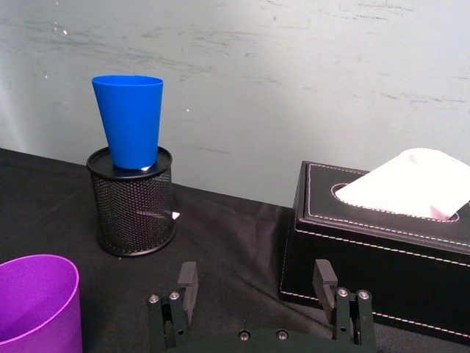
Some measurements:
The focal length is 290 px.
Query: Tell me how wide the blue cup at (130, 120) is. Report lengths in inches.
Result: Something like 2.0 in.
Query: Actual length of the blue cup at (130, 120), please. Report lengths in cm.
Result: Estimated 9.6 cm.
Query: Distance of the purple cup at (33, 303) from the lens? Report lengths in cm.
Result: It's about 20.0 cm away.
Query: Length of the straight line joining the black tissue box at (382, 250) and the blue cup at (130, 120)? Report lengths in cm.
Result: Straight line: 23.5 cm.
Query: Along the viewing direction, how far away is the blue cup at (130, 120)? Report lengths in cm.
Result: Close to 25.6 cm.
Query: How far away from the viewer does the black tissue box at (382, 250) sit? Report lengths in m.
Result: The black tissue box at (382, 250) sits about 0.222 m away.
